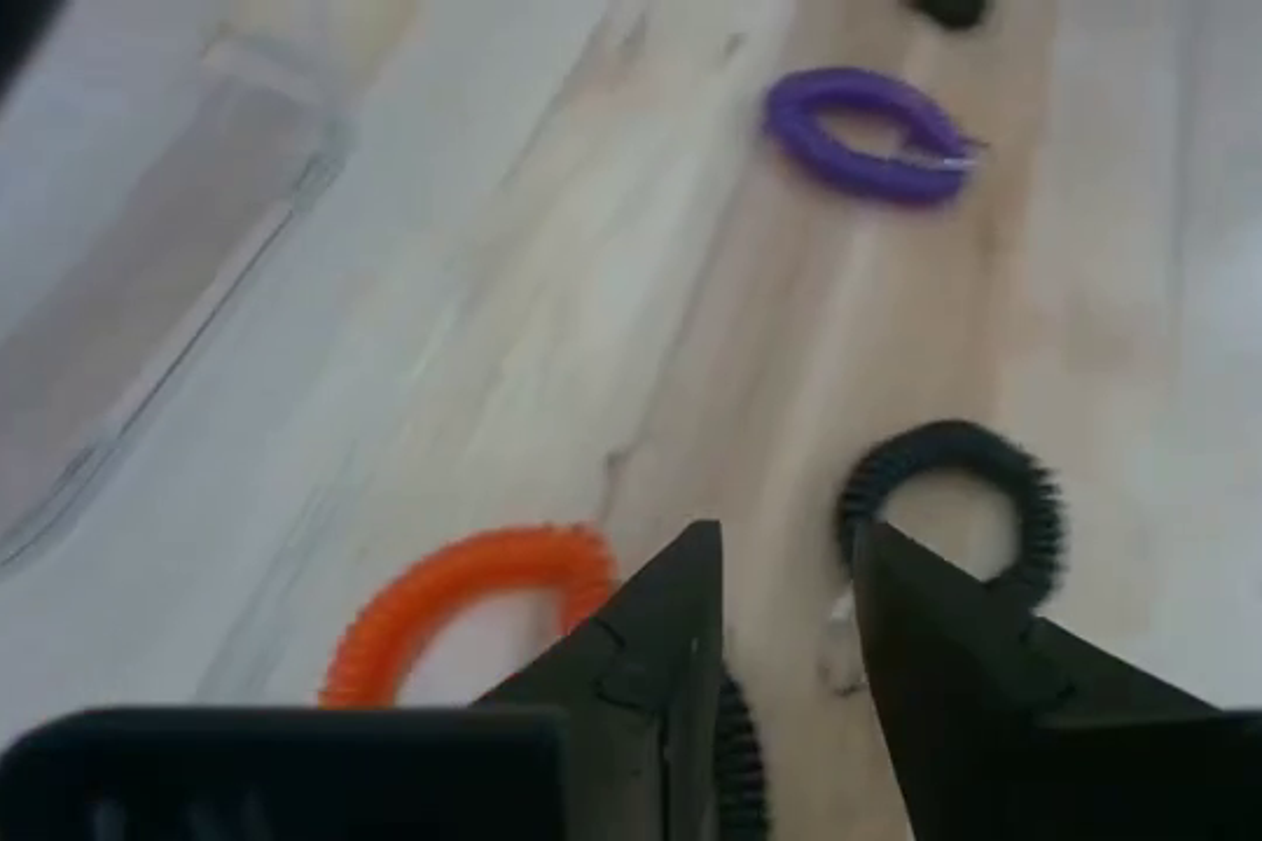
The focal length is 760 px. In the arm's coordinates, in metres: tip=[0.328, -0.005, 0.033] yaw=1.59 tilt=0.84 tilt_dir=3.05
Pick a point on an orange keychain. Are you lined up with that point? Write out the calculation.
Orange keychain: at (461, 613)
Going straight down, the gripper lands at: (747, 632)
Gap right in the picture ≈ -0.055 m
Gap up in the picture ≈ 0.001 m
Picture right, in the arm's axes = (cos(yaw), sin(yaw)) = (cos(1.59), sin(1.59)) = (-0.019, 1.000)
Picture up, in the arm's axes = (-sin(yaw), cos(yaw)) = (-1.000, -0.019)
Move = gap right × picture right + gap up × picture up = -0.055 × (-0.019, 1.000) + 0.001 × (-1.000, -0.019) = (0.000, -0.055) m
Goal = tip + move = (0.328, -0.005) + (0.000, -0.055) = (0.328, -0.060) m
Distance to move = √(0.000² + (-0.055)²) = 0.055 m
Lined up (within 0.02 m)? 0.055 ≥ 0.02, so no
